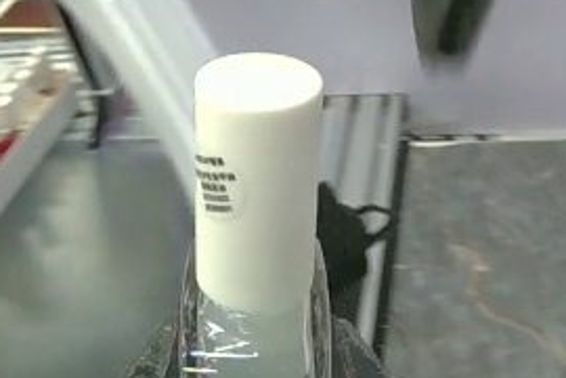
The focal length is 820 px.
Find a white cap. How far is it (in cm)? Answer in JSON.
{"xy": [260, 101], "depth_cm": 9.1}
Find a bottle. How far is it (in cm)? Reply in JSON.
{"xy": [256, 316], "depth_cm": 10.7}
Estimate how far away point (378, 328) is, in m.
0.589
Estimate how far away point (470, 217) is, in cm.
65.1
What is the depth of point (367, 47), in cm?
75.2
